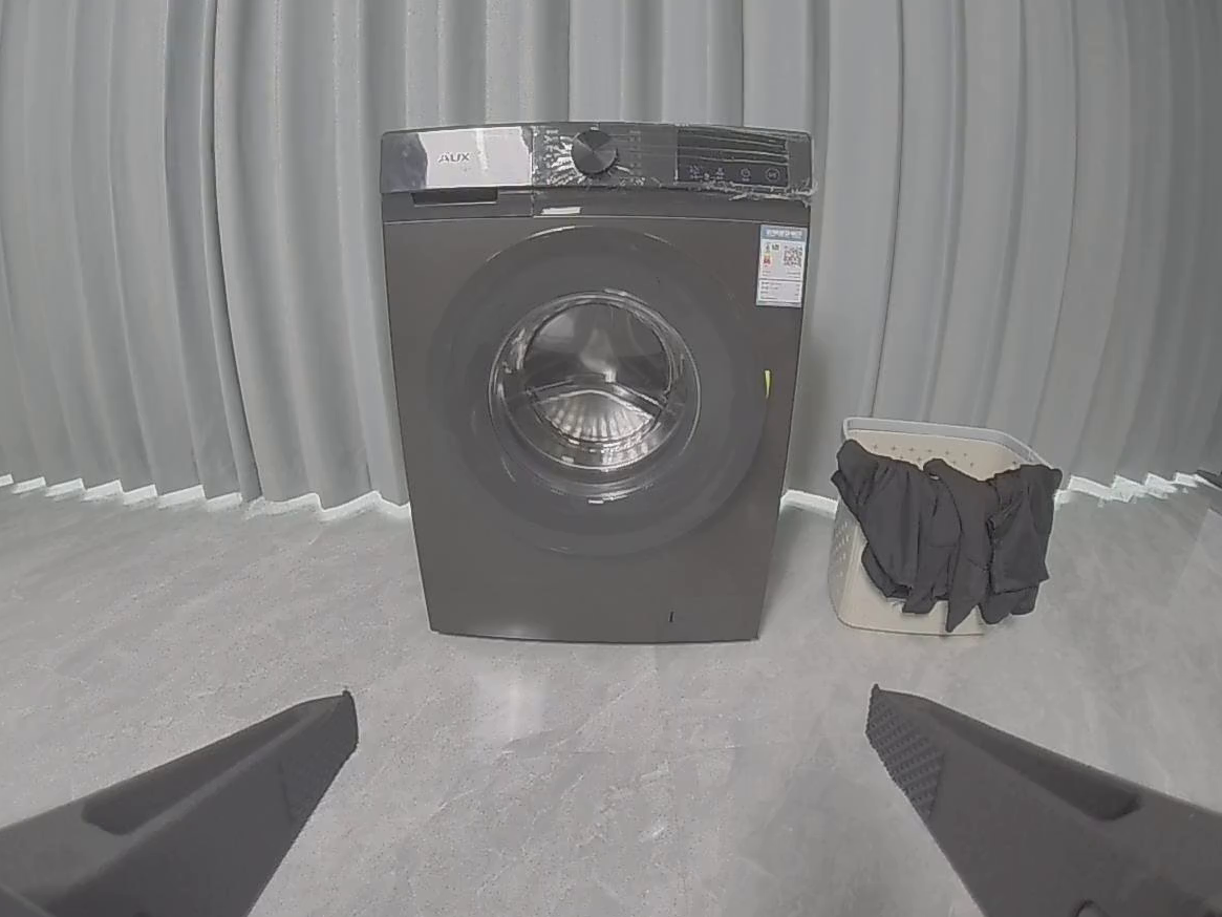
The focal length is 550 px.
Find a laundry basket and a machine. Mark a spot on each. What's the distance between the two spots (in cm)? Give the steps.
Laundry basket: pixel (982, 453), depth ~ 101.2 cm
Machine: pixel (597, 291), depth ~ 71.6 cm
Offset across the image ~ 84.7 cm
Depth offset = 101.2 - 71.6 = 29.6 cm
Straight-line distance = sqrt(offset across the image**2 + depth offset**2) = sqrt(84.7**2 + 29.6**2) = 89.7 cm
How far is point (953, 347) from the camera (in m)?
1.343
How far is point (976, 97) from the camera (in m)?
1.121
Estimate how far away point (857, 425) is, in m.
1.075
